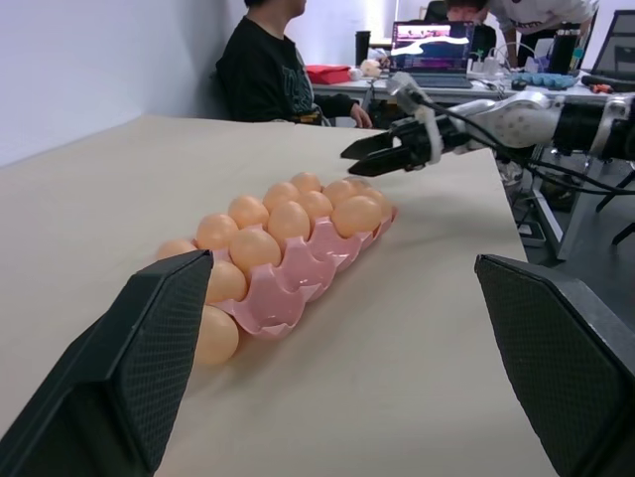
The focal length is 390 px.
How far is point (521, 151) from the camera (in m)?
0.425
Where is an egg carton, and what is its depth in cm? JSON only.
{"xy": [281, 290], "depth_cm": 26.9}
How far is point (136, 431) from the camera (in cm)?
6.2
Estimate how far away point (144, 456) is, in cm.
6.6
